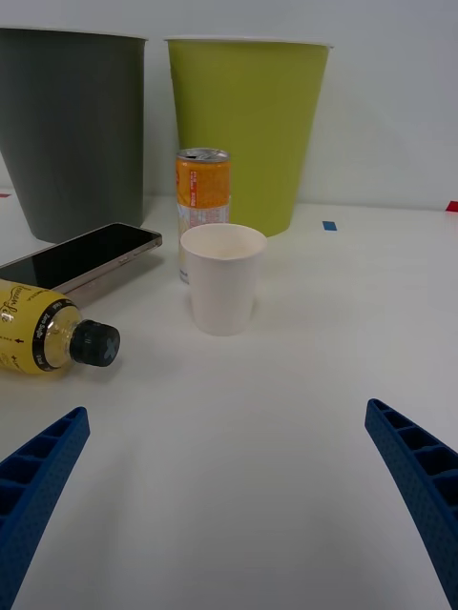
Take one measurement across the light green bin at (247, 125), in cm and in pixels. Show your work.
Physical size ~ 16.8 cm
Opposite edges: (178, 135), (308, 140)
Size in pixels = sqrt((308 - 178)**2 + (140 - 135)**2) = 130 px
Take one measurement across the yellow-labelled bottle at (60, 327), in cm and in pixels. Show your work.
Physical size ~ 5.5 cm
Opposite edges: (60, 293), (60, 369)
Size in pixels = 369 - 293 = 76 px
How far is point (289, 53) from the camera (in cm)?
38.6
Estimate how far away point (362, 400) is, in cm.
27.9
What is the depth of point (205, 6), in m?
0.516
